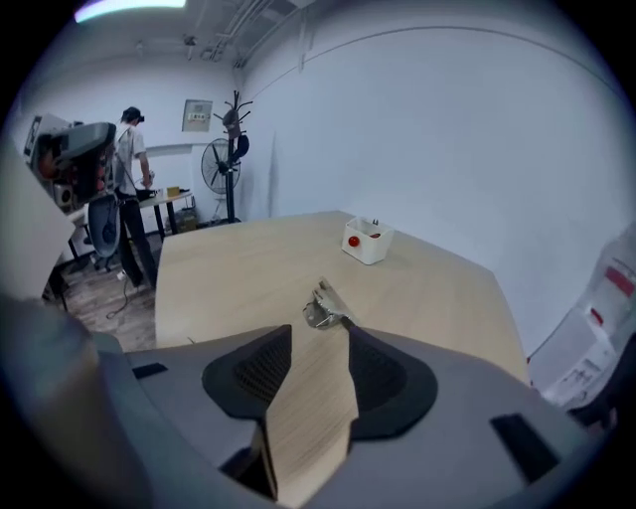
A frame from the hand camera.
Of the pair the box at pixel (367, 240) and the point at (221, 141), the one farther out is the point at (221, 141).
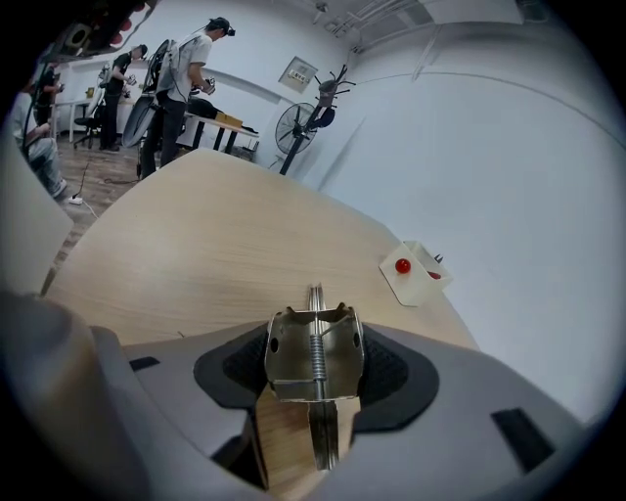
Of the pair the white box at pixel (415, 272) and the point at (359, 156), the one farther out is the point at (359, 156).
